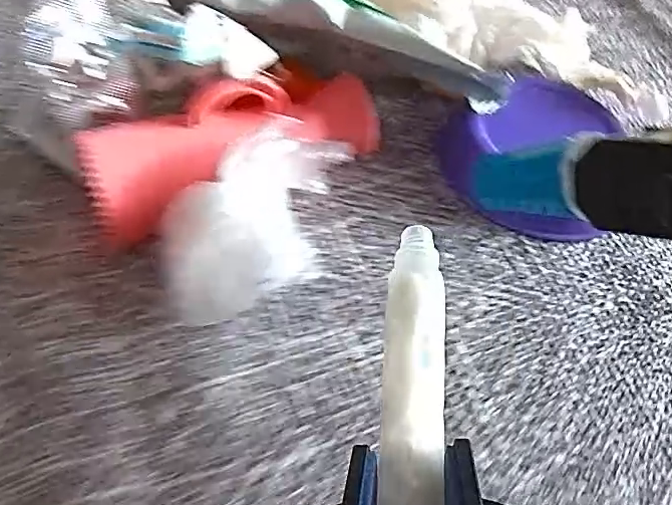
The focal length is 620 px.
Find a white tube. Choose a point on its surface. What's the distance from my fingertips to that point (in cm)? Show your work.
Where the fingertips would meet: at (412, 468), depth ≈ 13.1 cm
White tube: at (413, 384), depth ≈ 12.6 cm
Forward = object depth - fingertip depth = 12.6 - 13.1 = -0.5 cm
Right of the fingertips ≈ 0.0 cm
Down from the fingertips ≈ -1.9 cm
Straight-line distance = √(forward² + right² + down²) = √((-0.5)² + 0.0² + (-1.9)²) = 2.0 cm
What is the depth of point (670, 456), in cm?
16.1
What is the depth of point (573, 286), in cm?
18.7
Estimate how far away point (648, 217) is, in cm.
10.4
